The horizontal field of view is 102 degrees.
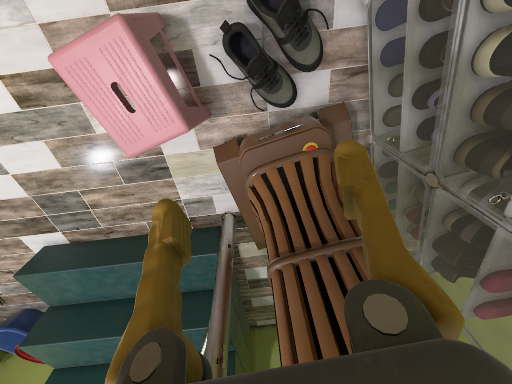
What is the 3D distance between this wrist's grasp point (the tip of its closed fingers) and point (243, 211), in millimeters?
707

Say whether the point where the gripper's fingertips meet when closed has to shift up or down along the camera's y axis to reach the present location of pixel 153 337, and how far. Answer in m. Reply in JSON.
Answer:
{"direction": "down", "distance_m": 0.046}

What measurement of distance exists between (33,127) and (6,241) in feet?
2.36

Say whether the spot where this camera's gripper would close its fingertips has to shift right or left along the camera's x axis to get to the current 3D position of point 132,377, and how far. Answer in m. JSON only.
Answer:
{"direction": "left", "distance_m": 0.033}

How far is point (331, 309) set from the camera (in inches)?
14.61

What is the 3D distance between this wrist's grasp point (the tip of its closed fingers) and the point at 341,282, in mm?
363

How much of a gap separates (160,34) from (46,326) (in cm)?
134.1

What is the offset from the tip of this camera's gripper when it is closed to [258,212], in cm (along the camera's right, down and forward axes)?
(0.8, 6.6, 50.5)

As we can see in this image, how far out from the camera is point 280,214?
582 mm

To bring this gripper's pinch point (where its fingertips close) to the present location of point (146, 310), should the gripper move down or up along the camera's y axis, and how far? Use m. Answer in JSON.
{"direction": "down", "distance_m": 0.045}

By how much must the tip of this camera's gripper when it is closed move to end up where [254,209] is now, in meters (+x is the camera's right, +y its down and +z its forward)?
(-0.005, 0.060, 0.545)

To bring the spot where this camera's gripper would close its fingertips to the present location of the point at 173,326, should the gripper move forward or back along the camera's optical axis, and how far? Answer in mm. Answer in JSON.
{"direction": "back", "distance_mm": 64}

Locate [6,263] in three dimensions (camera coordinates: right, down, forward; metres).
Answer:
(-1.357, 0.389, 1.128)

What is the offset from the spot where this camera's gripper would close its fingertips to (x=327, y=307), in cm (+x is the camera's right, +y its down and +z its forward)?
(13.0, 21.2, 24.0)

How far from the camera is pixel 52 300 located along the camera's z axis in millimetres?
1029

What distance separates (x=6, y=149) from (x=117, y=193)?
1.302 feet

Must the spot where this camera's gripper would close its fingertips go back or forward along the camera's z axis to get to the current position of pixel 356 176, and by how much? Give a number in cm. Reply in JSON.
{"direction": "back", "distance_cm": 4.0}

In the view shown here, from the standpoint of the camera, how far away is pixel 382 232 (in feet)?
0.23

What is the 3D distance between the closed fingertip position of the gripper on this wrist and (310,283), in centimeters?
33.5

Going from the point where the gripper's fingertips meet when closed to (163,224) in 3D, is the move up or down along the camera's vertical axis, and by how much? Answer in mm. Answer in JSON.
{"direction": "down", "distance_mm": 20}
